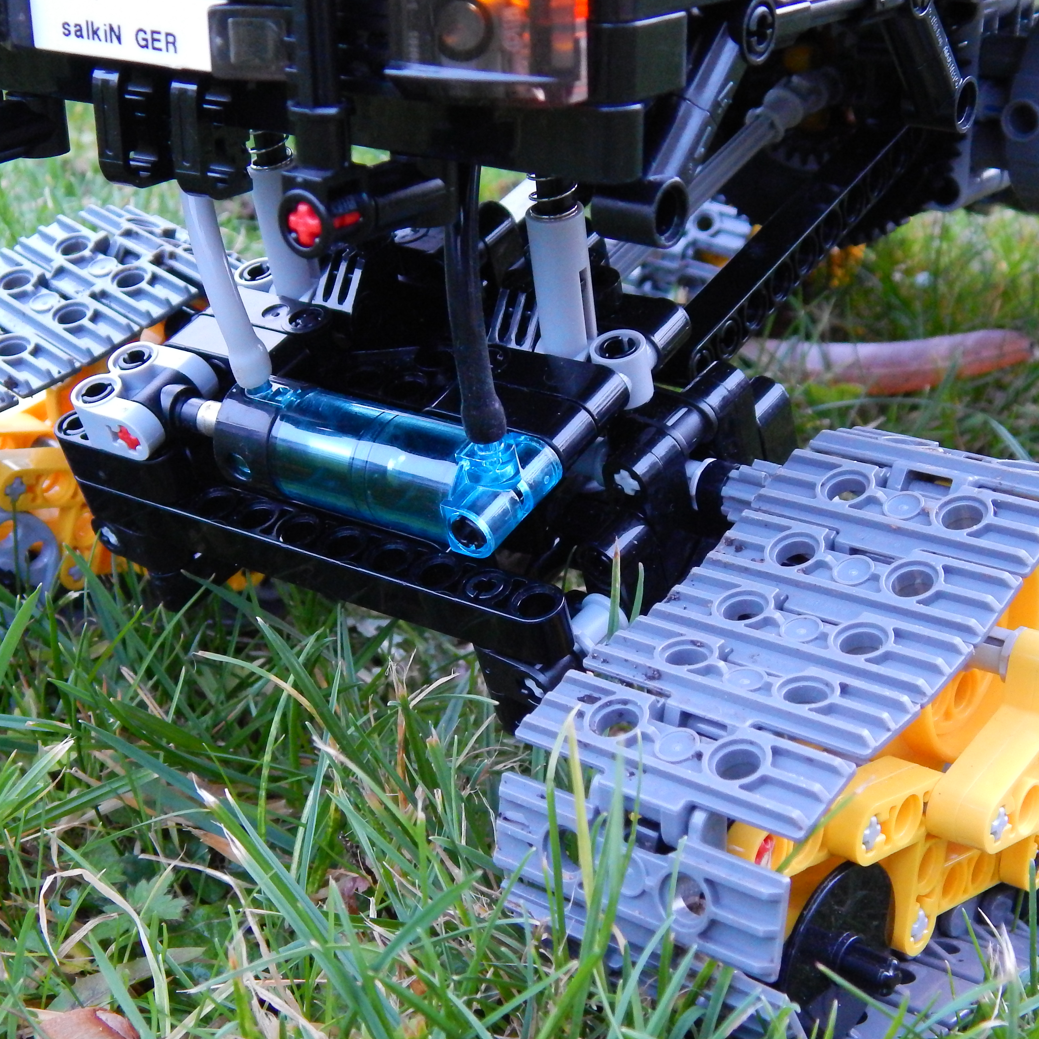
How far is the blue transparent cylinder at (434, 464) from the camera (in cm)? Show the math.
Opposite edges: (270, 432), (549, 491)
Actual size ≈ 3.6 cm
Size in pixels = √((549 − 270)² + (491 − 432)²) = 285 px
Focal length ≈ 1910 px
Depth = focal length × actual size ÷ size in pixels = 1910 × 3.6 ÷ 285 = 24.1 cm
